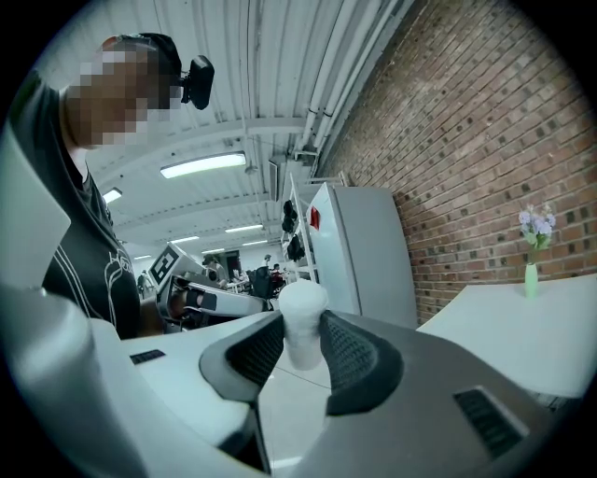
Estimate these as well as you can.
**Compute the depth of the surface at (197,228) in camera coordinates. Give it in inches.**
roughly 151.7 inches

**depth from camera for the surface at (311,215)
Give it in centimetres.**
roughly 110.2 centimetres

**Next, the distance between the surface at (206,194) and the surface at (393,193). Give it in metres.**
roughly 3.478 metres

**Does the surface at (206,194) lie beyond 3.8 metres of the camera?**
nope

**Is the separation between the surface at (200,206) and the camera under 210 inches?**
yep

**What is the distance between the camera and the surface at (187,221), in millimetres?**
roughly 3435 millimetres

